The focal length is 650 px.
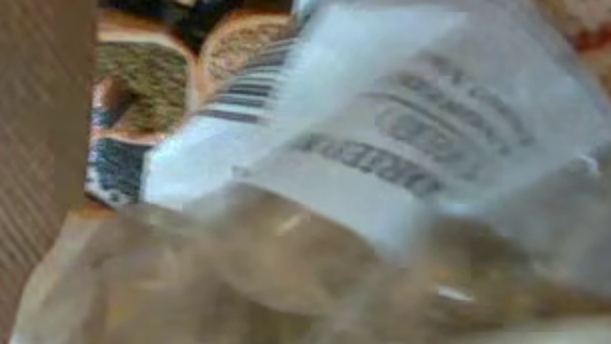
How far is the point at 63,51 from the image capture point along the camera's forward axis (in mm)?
114

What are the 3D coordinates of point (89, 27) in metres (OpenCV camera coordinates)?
(-0.038, -0.026, 0.113)

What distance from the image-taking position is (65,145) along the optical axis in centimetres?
11.5

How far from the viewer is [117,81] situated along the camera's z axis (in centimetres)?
11.2

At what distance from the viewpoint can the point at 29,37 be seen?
0.113 meters

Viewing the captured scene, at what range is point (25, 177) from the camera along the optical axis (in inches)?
4.50

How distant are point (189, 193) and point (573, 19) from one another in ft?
0.225

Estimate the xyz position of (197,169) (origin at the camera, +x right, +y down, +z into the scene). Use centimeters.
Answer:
(-1.8, 0.0, 10.4)

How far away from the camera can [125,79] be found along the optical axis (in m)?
0.112

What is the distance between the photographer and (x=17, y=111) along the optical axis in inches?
4.48

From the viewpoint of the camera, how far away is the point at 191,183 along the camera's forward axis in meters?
0.104

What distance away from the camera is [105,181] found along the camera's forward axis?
0.363 ft

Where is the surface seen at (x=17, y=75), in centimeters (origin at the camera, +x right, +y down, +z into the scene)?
(-5.2, -1.8, 11.4)
